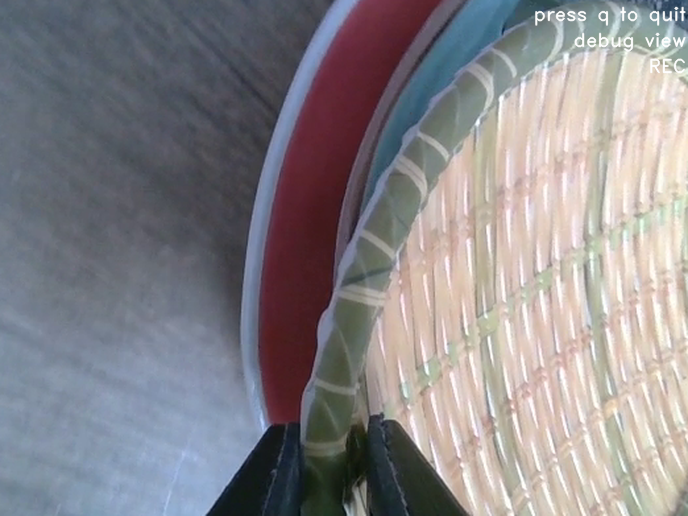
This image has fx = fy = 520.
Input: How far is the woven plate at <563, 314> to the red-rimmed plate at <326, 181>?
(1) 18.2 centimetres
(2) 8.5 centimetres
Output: 2
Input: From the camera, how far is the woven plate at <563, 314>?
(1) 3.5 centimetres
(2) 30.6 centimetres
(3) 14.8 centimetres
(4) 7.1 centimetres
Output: 3
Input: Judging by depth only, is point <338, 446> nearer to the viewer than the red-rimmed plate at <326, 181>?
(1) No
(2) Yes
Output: 2
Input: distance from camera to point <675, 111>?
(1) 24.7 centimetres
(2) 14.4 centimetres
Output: 2
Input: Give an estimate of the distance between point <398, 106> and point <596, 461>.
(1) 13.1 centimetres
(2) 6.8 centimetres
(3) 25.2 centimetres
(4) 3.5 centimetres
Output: 1
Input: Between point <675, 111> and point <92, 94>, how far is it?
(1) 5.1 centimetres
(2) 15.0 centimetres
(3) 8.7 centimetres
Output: 2
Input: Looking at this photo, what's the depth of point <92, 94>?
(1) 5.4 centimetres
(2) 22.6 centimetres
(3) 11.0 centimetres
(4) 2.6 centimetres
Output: 3
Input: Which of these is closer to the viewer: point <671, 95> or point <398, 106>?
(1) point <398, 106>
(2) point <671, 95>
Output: 1
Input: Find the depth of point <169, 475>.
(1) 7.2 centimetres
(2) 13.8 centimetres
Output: 2
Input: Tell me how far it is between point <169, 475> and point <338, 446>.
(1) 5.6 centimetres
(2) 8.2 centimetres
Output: 2
